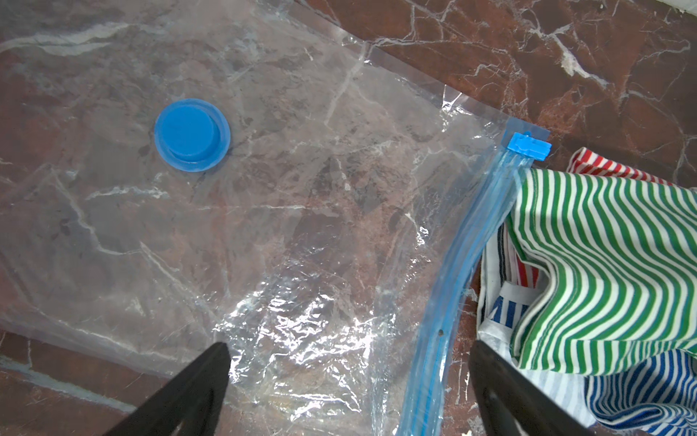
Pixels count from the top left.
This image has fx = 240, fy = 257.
In the direction the fingers point, how far is the round blue valve cap at 192,128 ahead of the jaws?
Answer:
12.4cm
tool tip to the green-striped garment at 606,232, distance please
Answer:
23.3cm
pointing at the round blue valve cap at 192,128: required horizontal and vertical move
Answer:
11.3cm to the left, 6.1cm up
